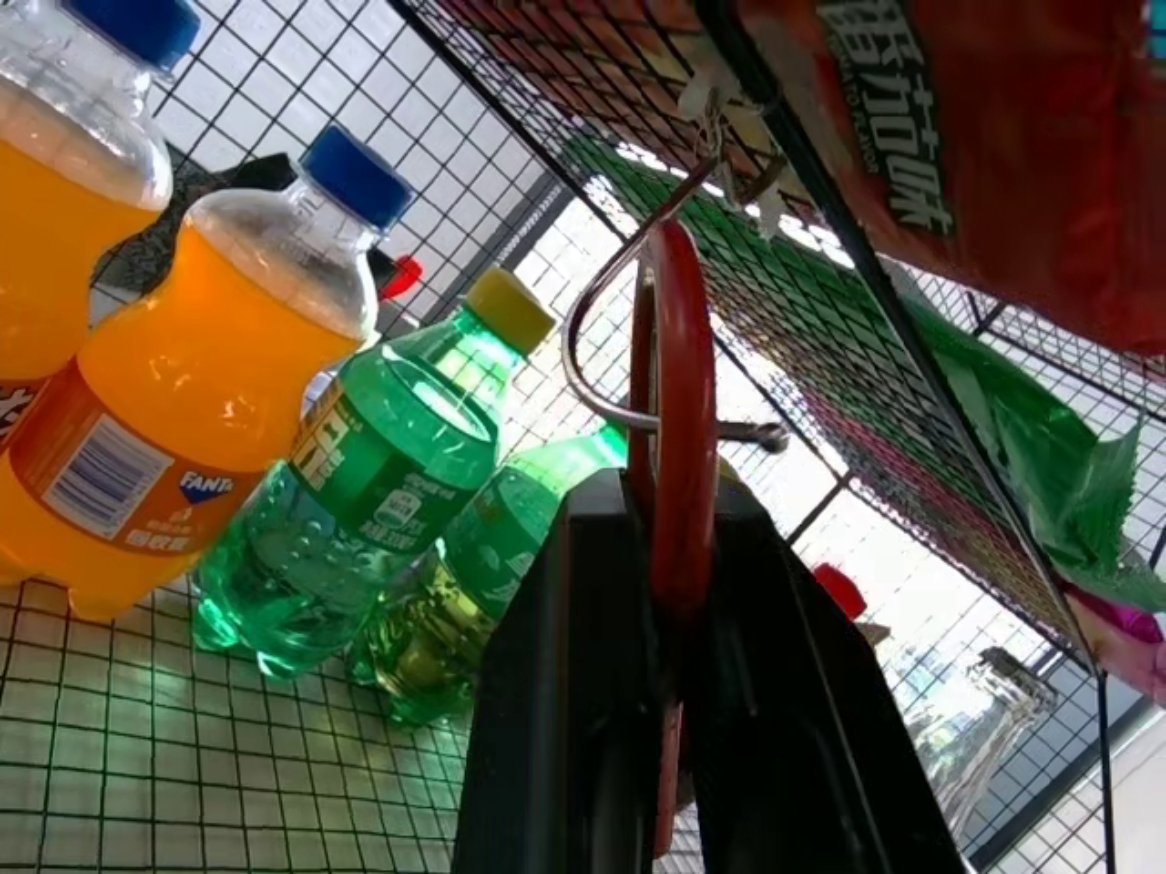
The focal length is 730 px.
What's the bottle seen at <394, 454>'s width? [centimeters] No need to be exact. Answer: 6 cm
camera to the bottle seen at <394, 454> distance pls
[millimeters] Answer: 225 mm
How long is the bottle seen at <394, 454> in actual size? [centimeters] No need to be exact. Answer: 15 cm
